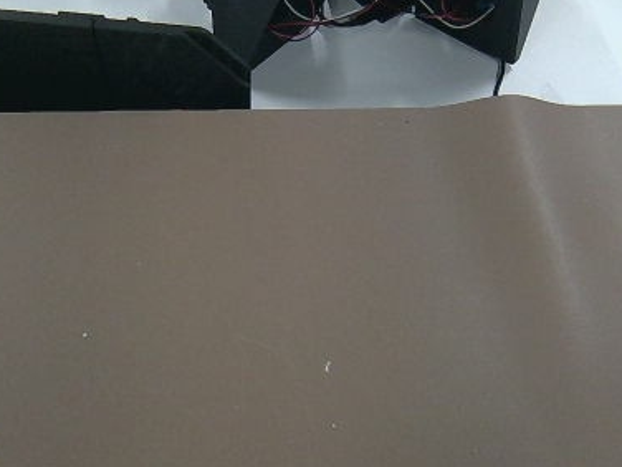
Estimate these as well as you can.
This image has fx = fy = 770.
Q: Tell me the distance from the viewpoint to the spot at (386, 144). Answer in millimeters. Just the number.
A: 549
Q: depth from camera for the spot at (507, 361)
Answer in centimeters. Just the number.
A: 46.3
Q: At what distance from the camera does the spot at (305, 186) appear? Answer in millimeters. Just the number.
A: 526
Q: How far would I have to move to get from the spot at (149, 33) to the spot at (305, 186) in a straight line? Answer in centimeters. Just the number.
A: 14.7
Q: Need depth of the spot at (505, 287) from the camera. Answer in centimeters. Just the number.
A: 49.1
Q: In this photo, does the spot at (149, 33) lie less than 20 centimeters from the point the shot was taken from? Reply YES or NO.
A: NO.
